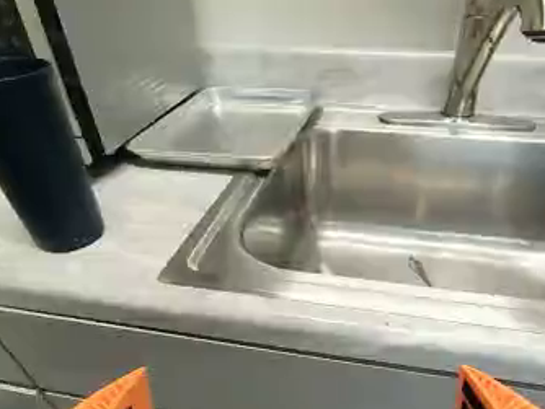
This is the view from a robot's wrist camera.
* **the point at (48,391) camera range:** 20 inches
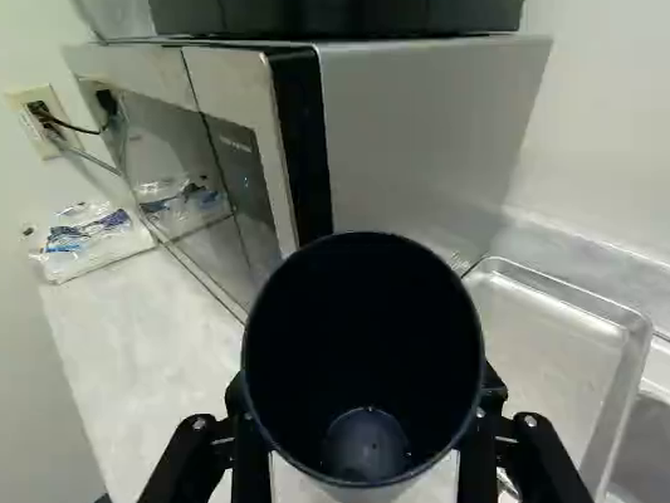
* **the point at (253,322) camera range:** 4 inches
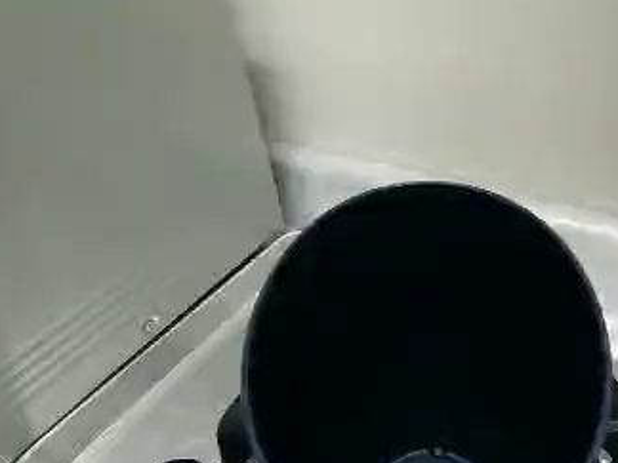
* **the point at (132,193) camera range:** 15 inches
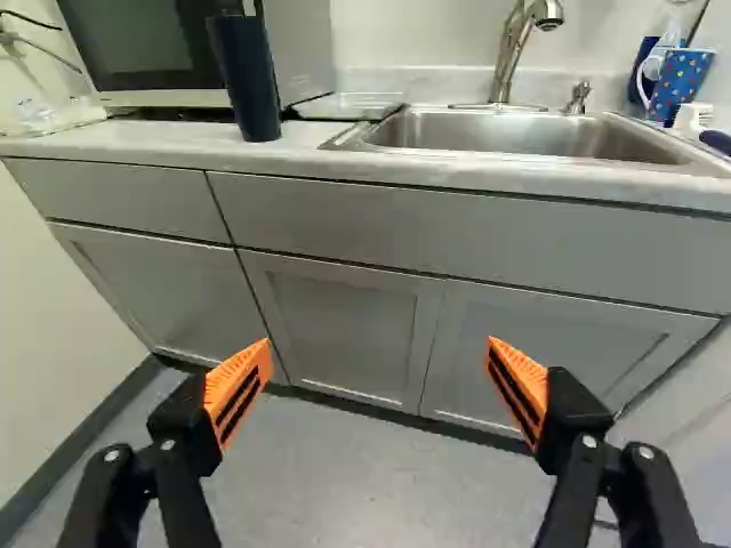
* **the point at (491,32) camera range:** 28 inches
